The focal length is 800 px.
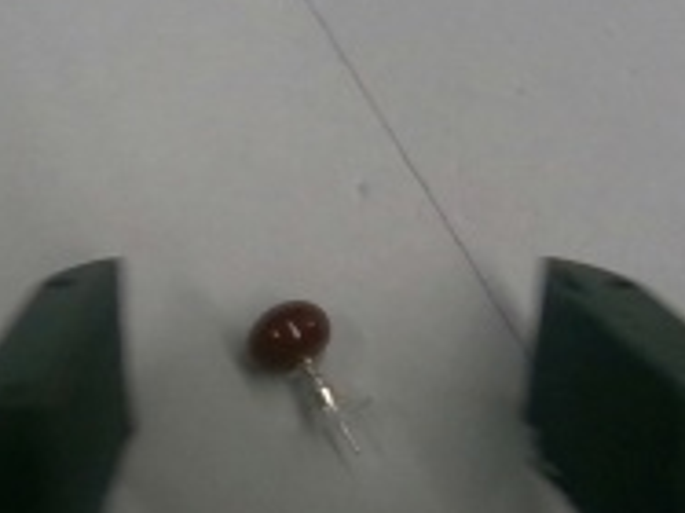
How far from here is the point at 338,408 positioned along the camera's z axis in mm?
106

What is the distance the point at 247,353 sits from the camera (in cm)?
10.7

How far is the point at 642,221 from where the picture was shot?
0.389ft

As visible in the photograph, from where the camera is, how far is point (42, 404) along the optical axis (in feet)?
0.200

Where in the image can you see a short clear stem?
(324, 401)

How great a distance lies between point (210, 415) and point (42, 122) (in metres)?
0.050

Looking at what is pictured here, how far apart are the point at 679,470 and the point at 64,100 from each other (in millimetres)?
93

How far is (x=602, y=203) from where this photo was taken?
11.9 centimetres

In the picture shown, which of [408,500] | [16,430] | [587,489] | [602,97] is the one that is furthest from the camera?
[602,97]

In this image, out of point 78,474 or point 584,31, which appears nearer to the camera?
point 78,474

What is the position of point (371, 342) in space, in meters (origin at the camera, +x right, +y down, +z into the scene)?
(0.004, 0.012, 0.109)

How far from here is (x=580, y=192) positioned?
11.9cm

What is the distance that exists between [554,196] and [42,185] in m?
0.074

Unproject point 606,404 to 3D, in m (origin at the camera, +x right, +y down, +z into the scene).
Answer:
(0.025, 0.014, 0.079)

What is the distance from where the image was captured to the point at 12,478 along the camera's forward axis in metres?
0.061

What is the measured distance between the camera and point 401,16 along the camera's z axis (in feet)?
0.412

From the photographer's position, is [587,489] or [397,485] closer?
[587,489]

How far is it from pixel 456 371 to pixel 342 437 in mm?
18
